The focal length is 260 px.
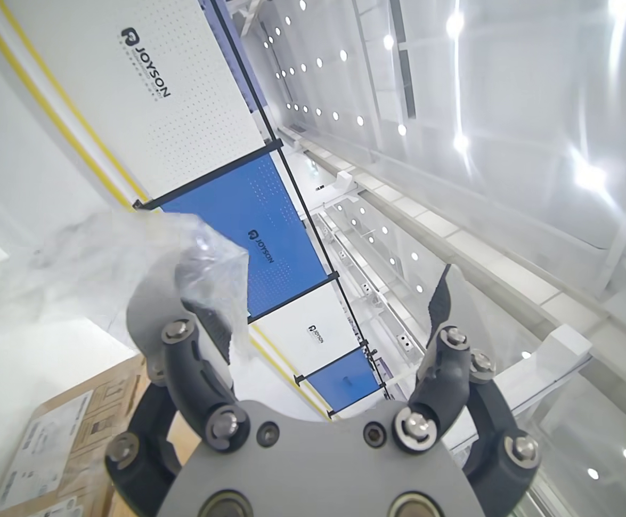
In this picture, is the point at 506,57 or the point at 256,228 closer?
the point at 256,228

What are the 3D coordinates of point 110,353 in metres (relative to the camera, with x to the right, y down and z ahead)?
(-0.346, 0.161, 0.429)

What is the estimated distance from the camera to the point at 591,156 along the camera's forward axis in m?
3.97

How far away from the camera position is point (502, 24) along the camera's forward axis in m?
4.11

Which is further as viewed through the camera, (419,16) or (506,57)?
(419,16)

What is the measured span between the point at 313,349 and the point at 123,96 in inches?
120.32

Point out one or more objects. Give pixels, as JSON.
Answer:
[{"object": "crumpled tape", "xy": [210, 266]}]

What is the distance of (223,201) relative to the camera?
2.04 metres

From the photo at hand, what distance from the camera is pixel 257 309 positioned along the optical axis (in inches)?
107.56

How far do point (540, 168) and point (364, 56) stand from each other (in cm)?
564.8

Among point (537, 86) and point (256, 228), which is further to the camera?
point (537, 86)

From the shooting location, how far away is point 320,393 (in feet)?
12.69

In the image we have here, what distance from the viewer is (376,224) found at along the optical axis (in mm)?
8898

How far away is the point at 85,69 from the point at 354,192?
8.53 metres

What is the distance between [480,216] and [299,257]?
19.501ft

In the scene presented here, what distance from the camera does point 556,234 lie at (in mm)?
4904

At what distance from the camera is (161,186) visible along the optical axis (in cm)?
187.7

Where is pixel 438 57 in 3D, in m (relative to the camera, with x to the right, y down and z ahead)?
(2.841, -4.584, 5.415)
